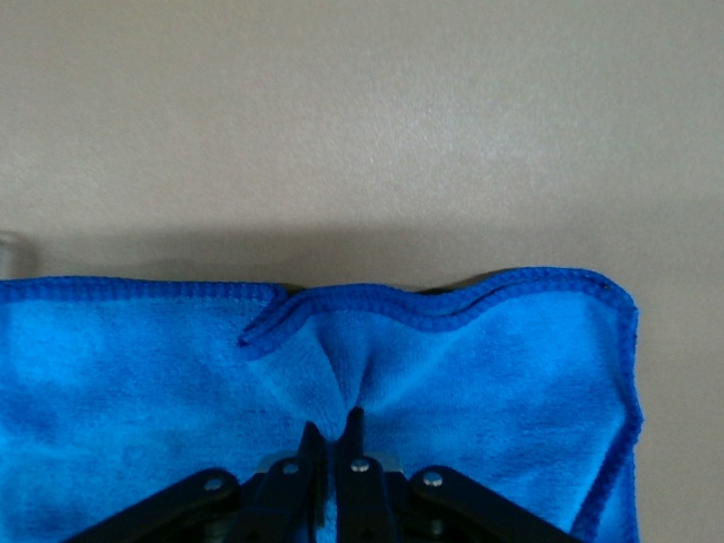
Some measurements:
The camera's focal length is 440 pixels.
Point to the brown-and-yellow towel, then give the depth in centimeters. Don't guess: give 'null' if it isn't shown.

null

Where in the image do you see the towel, and how far from the camera (in centimeters)? Don't guess: give 'null' if it isn't shown.

(x=487, y=352), 15cm

